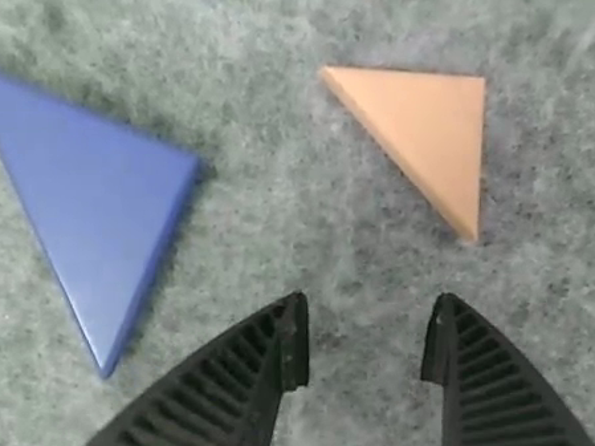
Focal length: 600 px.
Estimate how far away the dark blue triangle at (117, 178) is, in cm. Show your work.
Physical size ≈ 3.1 cm
Opposite edges: (29, 219), (182, 148)
Size in the image = √((182 − 29)² + (219 − 148)²) = 169 px
Distance = focal length × physical size ÷ size in the image = 600 × 3.1 ÷ 169 = 11.0 cm
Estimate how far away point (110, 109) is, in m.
0.124
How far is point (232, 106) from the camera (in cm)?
12.7
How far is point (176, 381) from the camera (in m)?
0.097
